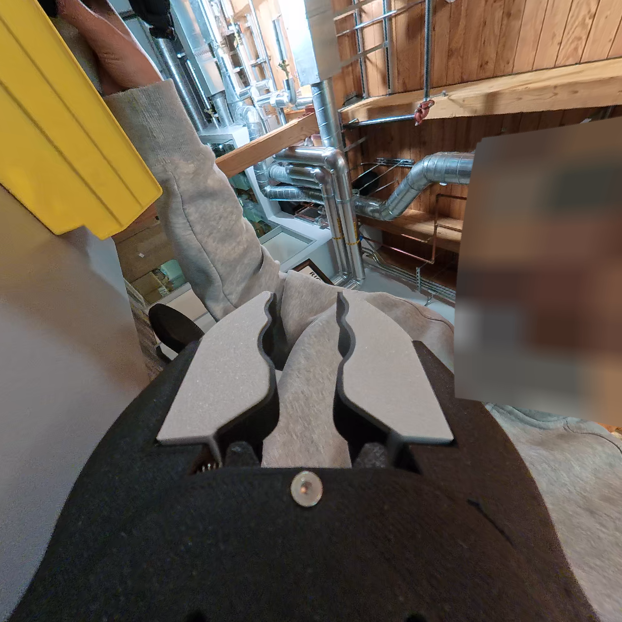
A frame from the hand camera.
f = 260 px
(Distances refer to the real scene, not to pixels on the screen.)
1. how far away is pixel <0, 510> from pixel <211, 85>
approx. 572 centimetres
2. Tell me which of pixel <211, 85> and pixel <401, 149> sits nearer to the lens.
pixel <401, 149>
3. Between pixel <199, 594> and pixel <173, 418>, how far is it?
approx. 4 centimetres
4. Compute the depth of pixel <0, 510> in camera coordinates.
approx. 7 centimetres
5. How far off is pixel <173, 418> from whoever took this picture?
approx. 7 centimetres
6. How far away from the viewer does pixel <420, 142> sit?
approx. 275 centimetres
